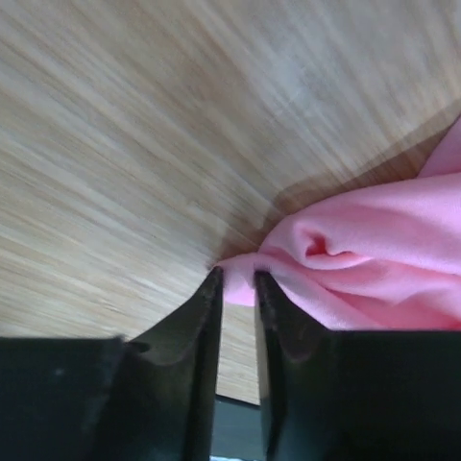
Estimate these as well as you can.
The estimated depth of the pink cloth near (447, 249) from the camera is 12.8 centimetres.
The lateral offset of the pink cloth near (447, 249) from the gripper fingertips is 7.1 centimetres right.
